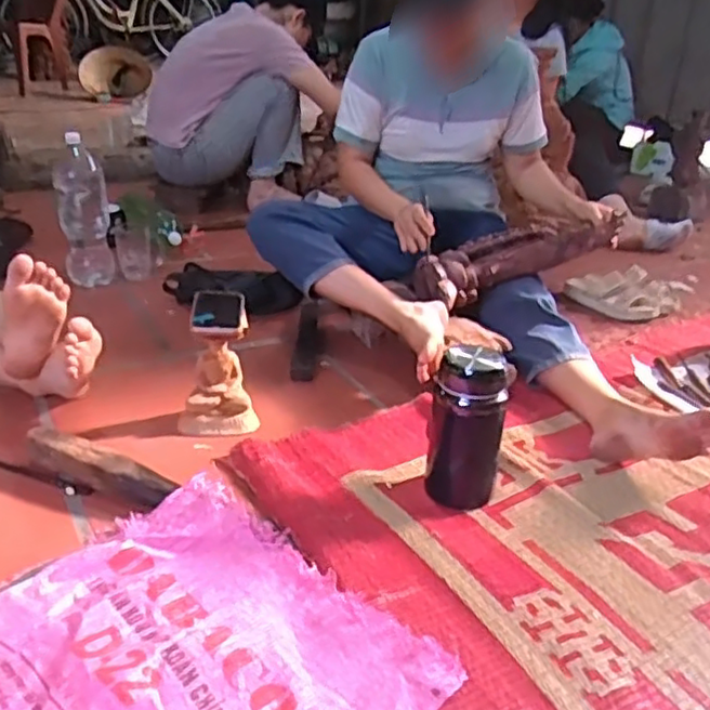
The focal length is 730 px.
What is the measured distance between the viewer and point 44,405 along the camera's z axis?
1.174 meters

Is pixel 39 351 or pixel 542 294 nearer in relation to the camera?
pixel 39 351

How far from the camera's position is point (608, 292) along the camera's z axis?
5.389ft

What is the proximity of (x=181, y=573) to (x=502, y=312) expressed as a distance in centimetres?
81.5

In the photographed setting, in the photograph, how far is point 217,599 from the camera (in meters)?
0.816

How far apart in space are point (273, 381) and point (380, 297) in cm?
24.4

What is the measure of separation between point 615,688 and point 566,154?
5.643 ft

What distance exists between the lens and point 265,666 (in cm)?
73.8

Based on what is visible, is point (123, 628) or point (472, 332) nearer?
point (123, 628)

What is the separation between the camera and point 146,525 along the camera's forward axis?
90.8 centimetres

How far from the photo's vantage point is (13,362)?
1.109 metres

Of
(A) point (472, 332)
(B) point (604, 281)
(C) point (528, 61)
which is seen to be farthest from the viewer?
(B) point (604, 281)

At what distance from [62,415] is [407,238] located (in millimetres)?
681

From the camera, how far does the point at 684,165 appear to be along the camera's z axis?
2293 millimetres

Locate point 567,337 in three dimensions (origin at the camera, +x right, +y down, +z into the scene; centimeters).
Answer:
(38.4, -3.2, 131.3)

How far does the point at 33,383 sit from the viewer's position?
1.152 m

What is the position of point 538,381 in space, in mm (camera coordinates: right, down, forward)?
(324, 47, 1282)

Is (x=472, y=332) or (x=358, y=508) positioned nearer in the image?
(x=358, y=508)

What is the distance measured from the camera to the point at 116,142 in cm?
264.4

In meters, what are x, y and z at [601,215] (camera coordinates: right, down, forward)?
(0.483, -0.273, 1.425)

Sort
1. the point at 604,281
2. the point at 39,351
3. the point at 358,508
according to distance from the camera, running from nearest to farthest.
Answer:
1. the point at 358,508
2. the point at 39,351
3. the point at 604,281

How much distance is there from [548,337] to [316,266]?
45.1cm

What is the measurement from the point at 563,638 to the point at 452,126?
42.82 inches
